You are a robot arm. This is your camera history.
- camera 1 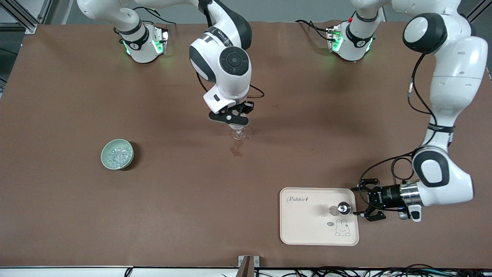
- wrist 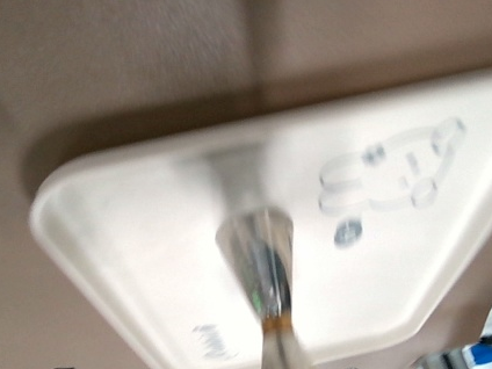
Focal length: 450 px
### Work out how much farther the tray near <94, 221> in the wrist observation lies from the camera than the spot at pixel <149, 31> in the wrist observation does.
Approx. 5.9 centimeters

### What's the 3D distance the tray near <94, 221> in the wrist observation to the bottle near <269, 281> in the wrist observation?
Approx. 8.3 centimeters

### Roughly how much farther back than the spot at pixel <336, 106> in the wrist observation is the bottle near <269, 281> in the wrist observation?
Approx. 3.0 centimeters

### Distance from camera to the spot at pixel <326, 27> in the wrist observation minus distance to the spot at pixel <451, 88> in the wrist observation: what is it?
Approx. -2.7 centimeters

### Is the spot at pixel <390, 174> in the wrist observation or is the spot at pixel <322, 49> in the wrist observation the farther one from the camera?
The spot at pixel <390, 174> in the wrist observation

